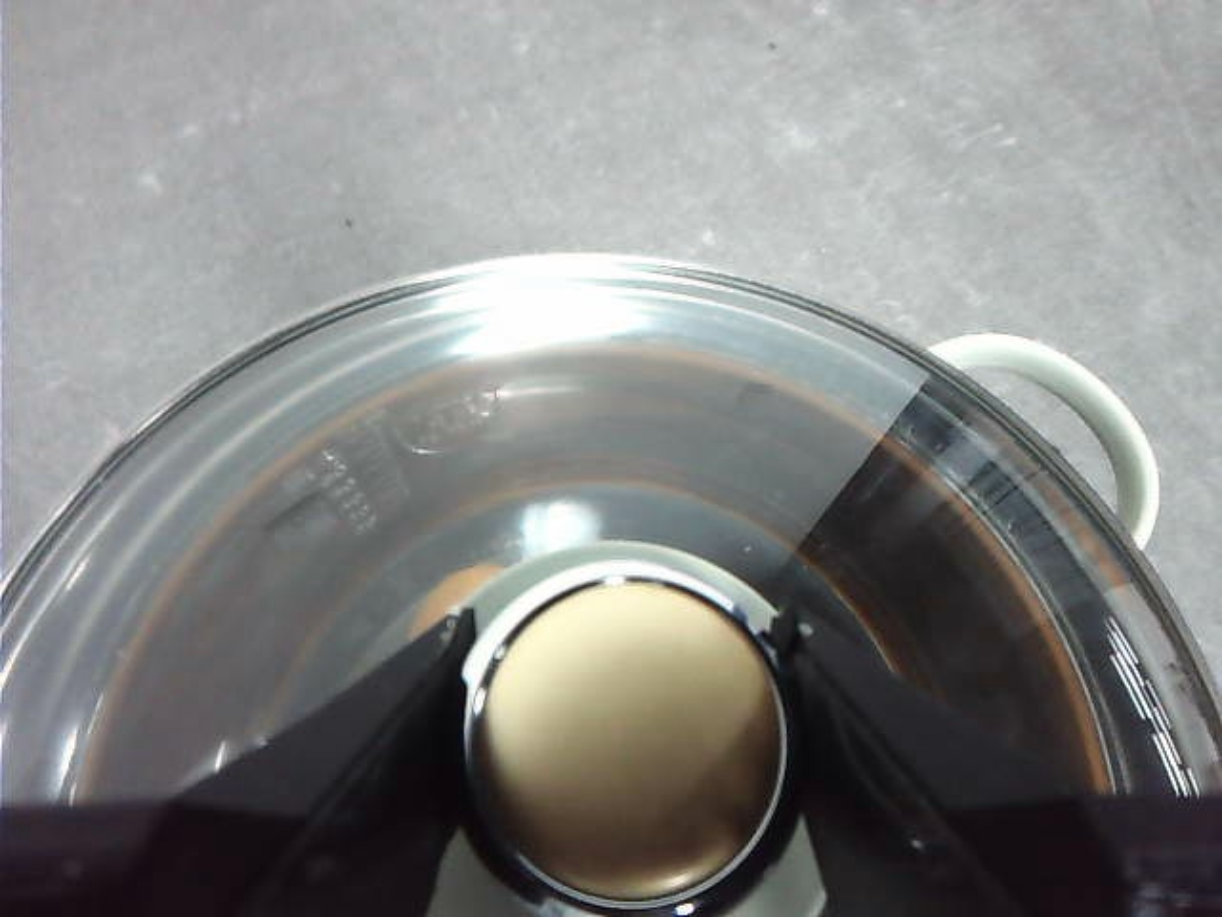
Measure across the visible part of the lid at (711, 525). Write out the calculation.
Actual size ~ 21.4 cm
Endpoints: (49, 529), (1113, 524)
Size in pixels = sqrt((1113 - 49)**2 + (529 - 524)**2) = 1064 px
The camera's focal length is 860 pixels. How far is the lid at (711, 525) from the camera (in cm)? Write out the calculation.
Depth = focal length * actual size / size in pixels = 860 * 21.4 / 1064 = 17.3 cm
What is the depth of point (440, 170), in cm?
39.5
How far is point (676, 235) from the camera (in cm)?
38.6
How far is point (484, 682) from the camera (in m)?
0.106
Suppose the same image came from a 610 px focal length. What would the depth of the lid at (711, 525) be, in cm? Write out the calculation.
Depth = focal length * actual size / size in pixels = 610 * 21.4 / 1064 = 12.3 cm
